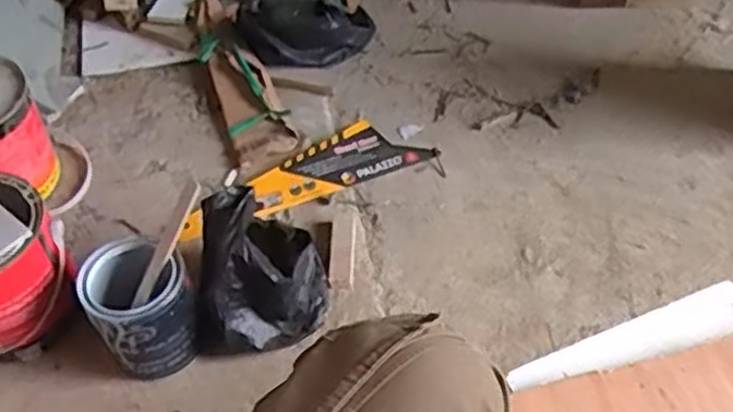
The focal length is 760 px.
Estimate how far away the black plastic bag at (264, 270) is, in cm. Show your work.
Edges: (244, 186), (244, 354)
Physical span: about 19.1 cm
Span in pixels = 354 - 186 = 168 px
Depth = focal length * physical span / span in pixels = 760 * 19.1 / 168 = 86.4 cm
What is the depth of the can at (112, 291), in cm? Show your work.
Edges: (136, 236), (136, 378)
Physical span: about 15.6 cm
Span in pixels = 378 - 236 = 142 px
Depth = focal length * physical span / span in pixels = 760 * 15.6 / 142 = 83.5 cm
